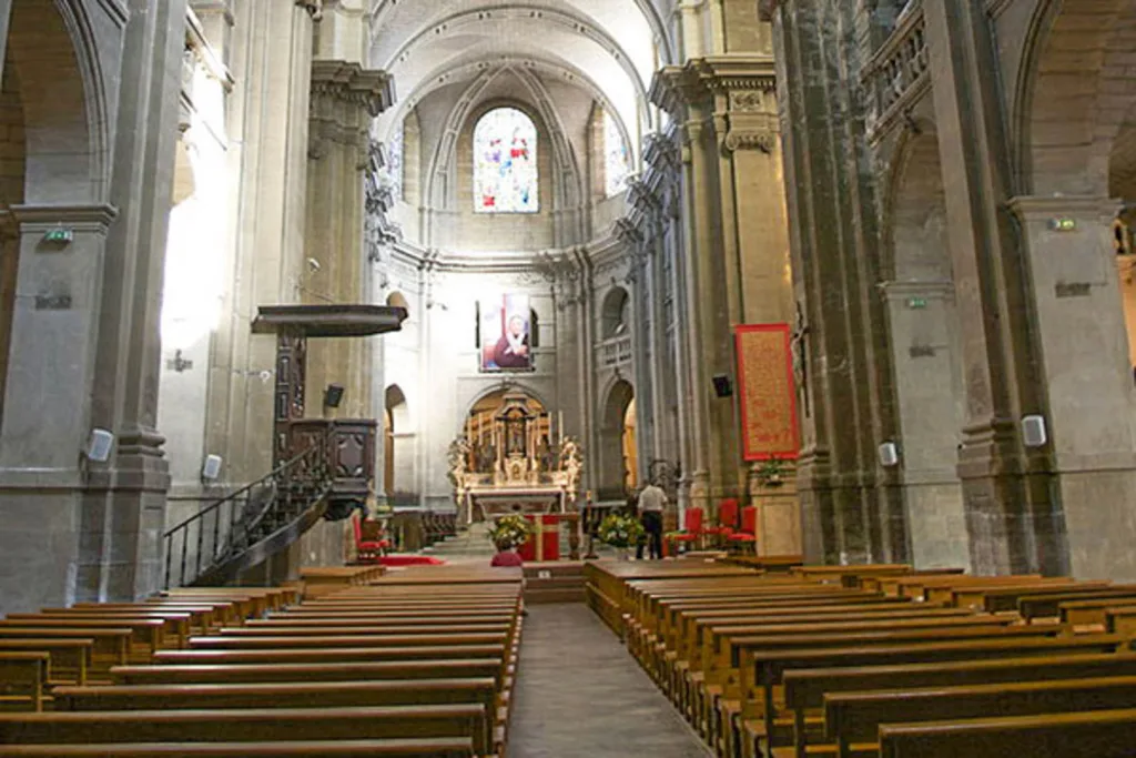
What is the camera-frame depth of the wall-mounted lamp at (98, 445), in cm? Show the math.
Opposite edges: (105, 429), (95, 462)
Physical span parallel to the image plane ~ 27.3 cm
Span in the image = sqrt((105 - 95)**2 + (462 - 429)**2) = 34 px
Focal length ~ 870 px
Depth = focal length * physical span / span in the image = 870 * 27.3 / 34 = 698.6 cm
